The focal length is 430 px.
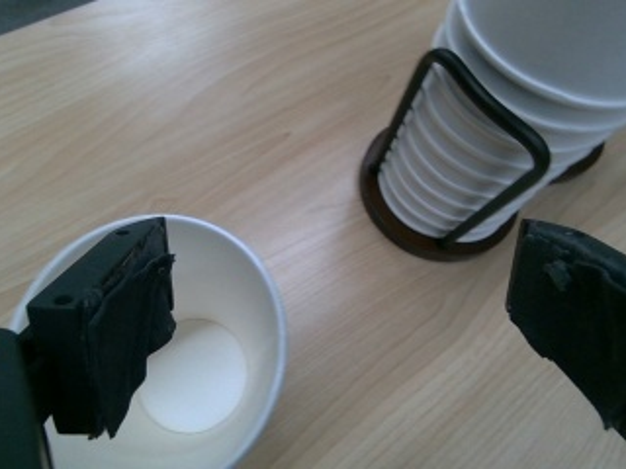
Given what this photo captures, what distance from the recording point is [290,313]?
0.817 ft

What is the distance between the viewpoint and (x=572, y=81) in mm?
148

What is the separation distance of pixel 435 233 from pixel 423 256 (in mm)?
19

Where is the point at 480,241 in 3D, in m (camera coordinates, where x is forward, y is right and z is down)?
(0.269, 0.104, 0.004)

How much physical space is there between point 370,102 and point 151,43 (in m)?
0.17

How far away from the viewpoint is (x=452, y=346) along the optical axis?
9.98 inches

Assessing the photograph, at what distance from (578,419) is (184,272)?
234 mm

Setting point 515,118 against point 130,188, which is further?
point 130,188

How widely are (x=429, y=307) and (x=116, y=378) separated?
8.52 inches

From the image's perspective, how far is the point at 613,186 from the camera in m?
0.32

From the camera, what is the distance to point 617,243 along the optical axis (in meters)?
0.30

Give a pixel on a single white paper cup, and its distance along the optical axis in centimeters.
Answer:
[206, 342], 23.2 centimeters

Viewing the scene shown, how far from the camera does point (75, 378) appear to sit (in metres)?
0.07

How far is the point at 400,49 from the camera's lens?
0.35 metres

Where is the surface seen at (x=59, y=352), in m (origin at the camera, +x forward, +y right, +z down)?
(0.065, -0.040, 0.019)

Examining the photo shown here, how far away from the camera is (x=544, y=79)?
0.493 feet

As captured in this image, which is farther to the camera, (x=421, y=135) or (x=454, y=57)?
(x=421, y=135)

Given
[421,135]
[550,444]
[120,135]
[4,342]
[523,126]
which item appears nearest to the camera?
[4,342]
